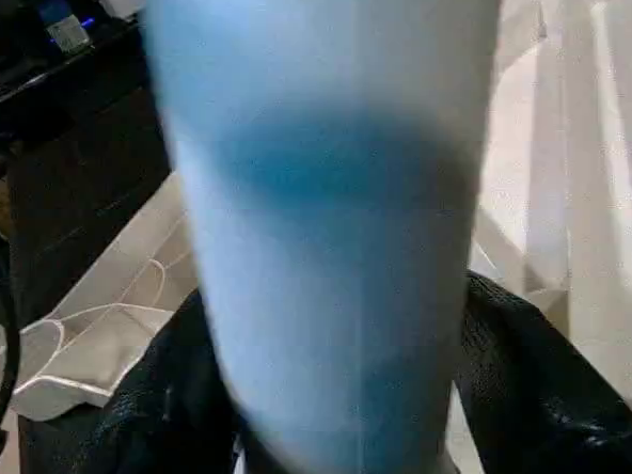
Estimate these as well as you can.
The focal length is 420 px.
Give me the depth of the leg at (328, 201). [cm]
About 5.2cm.
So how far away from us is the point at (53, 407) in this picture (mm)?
It's roughly 262mm from the lens.
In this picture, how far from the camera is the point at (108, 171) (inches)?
About 19.7in.
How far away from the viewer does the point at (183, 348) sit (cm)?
Maybe 7.0cm.
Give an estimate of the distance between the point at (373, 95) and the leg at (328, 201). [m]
Close to 0.013m.
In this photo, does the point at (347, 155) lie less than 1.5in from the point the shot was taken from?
no
